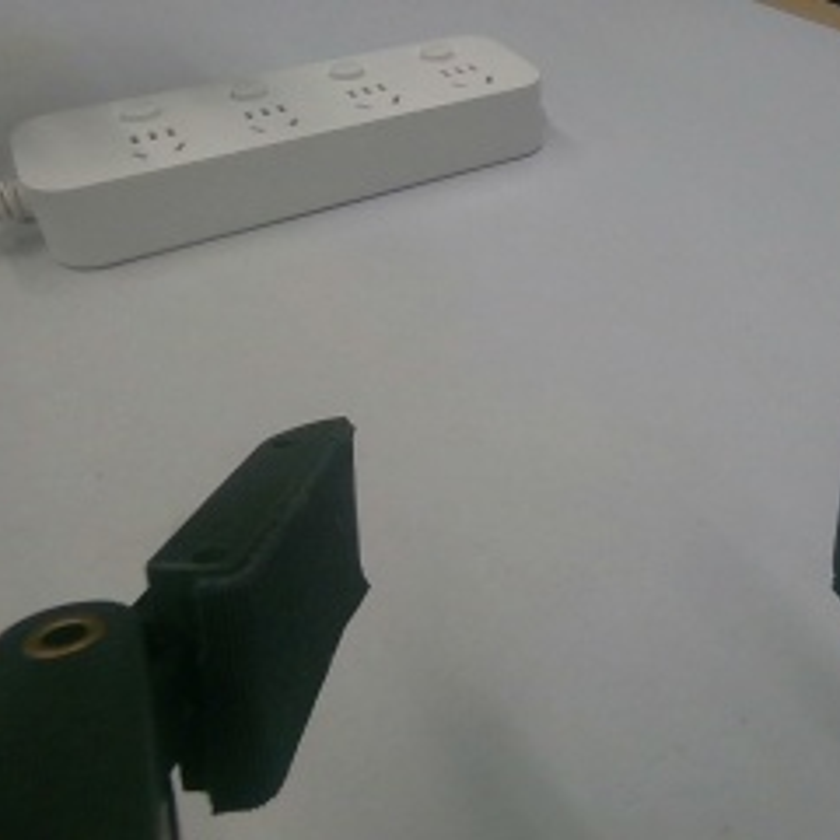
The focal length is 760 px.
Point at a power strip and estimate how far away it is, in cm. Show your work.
Location: (166, 169)
Endpoints: (26, 199), (537, 97)
Span in pixels = √((537 − 26)² + (199 − 97)²) = 521 px
Real span ≈ 19.5 cm
Distance from the camera = focal length × real span / span in pixels = 760 × 19.5 / 521 = 28.4 cm
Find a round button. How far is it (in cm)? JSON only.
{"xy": [348, 71], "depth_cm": 32.0}
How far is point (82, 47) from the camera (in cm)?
42.3
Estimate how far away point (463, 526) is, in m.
0.191
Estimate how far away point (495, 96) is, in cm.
30.9
